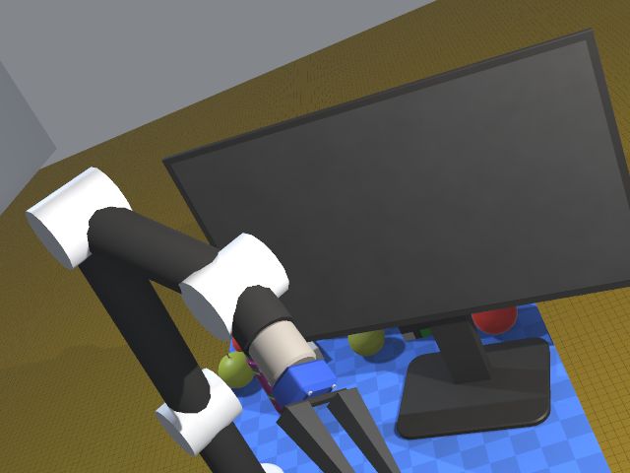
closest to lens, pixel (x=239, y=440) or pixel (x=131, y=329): Pixel (x=131, y=329)
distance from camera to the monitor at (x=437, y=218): 993mm
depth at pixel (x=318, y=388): 745mm
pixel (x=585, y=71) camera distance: 844mm
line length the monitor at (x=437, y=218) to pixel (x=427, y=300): 135mm
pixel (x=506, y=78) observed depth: 868mm
